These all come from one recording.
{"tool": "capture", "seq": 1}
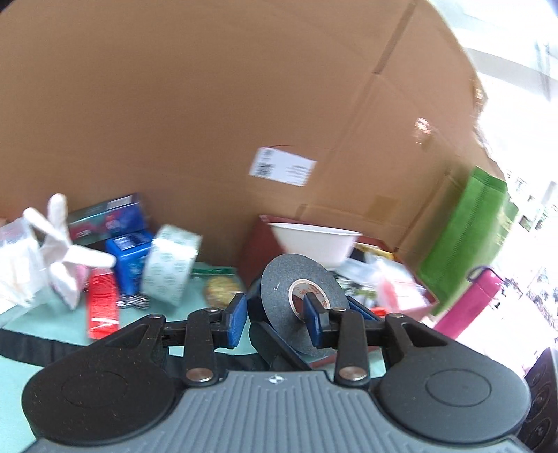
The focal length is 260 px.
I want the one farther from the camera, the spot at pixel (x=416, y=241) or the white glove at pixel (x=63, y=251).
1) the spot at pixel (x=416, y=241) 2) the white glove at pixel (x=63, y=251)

1

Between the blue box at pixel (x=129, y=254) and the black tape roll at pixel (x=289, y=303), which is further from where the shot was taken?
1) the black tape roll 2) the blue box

2

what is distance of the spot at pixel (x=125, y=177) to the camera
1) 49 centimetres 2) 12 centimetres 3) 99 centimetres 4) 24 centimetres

4

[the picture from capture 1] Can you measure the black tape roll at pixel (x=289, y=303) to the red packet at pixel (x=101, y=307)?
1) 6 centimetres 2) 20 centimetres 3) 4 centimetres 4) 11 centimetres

2

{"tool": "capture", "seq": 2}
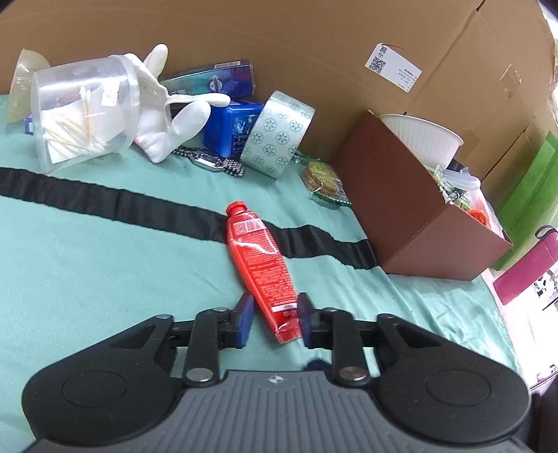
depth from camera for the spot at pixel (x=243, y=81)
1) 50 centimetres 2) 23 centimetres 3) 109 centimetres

2

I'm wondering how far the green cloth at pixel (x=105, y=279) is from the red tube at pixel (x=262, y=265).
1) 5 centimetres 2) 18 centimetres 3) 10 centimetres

3

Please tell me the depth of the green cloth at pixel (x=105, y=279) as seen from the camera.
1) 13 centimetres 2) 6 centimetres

1

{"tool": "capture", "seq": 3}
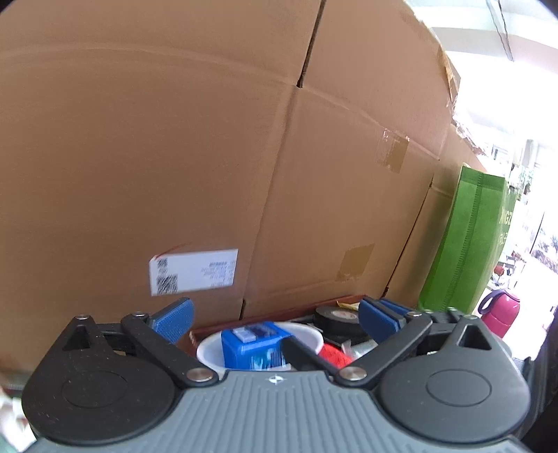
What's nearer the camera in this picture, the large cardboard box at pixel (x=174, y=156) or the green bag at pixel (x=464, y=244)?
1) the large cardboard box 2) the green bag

1

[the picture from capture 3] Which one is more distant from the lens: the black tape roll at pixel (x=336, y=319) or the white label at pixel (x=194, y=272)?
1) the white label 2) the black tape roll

2

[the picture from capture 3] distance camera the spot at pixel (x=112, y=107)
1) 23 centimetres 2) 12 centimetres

2

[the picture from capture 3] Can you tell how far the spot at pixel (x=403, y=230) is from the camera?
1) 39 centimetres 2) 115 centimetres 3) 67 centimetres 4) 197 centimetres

1

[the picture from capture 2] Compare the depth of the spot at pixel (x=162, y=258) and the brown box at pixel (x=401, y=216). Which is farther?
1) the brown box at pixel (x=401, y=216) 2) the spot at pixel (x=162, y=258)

1

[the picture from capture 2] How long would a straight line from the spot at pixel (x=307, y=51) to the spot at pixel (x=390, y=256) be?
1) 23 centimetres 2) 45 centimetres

1

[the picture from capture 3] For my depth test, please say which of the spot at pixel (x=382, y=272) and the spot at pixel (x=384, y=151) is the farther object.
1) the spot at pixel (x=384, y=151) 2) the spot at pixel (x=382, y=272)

2

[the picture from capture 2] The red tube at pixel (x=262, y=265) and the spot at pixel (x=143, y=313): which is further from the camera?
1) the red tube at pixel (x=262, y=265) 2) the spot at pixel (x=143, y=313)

1

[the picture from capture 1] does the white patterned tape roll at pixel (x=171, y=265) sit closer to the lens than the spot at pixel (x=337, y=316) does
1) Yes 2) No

2

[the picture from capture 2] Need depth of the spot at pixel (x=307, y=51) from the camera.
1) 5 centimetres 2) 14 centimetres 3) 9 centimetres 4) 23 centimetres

4

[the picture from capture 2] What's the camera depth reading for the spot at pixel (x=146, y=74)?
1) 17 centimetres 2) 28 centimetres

1

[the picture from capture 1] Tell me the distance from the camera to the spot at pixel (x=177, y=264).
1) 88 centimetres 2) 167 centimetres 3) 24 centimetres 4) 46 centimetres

3

